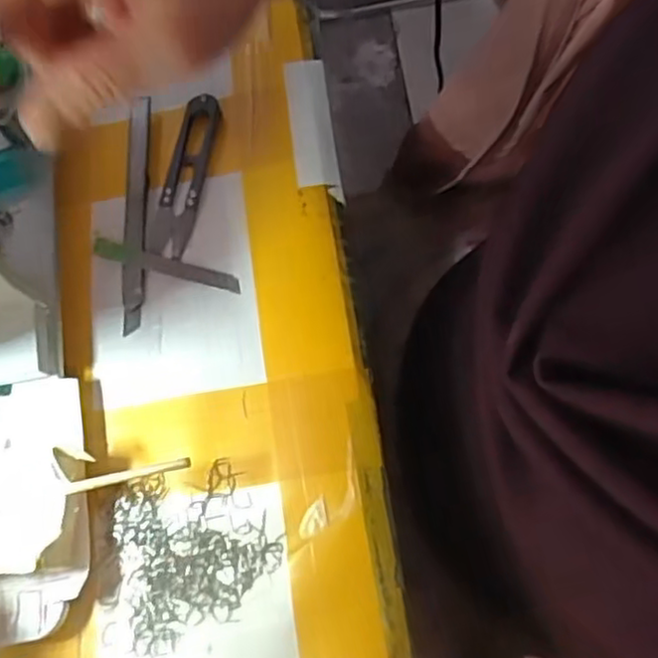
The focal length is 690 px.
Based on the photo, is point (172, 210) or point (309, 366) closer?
point (309, 366)

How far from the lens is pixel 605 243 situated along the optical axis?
0.245m

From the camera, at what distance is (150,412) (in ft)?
1.128

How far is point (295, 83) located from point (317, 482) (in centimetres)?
22.7

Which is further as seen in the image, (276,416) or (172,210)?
(172,210)

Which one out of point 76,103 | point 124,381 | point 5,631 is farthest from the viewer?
point 124,381

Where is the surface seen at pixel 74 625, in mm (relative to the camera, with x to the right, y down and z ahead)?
(-117, 136, 316)

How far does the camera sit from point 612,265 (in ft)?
0.804

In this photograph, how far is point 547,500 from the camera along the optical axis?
0.858 feet

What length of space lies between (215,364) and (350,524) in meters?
0.104

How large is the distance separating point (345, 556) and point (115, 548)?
0.108 m

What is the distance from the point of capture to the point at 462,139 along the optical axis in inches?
19.15

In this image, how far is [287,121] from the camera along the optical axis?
38.7 cm

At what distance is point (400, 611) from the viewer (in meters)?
0.306

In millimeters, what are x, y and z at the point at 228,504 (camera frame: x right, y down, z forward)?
(-48, 83, 325)

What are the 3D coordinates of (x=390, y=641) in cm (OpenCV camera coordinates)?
(2.7, 13.7, 30.2)

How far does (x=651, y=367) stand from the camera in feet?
0.800

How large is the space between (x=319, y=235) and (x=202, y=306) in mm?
72

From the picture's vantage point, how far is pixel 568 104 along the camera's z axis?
0.872 feet

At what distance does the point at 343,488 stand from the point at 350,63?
97.9 cm

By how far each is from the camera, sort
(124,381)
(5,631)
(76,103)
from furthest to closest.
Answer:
(124,381)
(5,631)
(76,103)

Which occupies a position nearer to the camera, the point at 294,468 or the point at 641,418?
the point at 641,418

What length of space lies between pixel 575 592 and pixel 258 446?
0.153 m
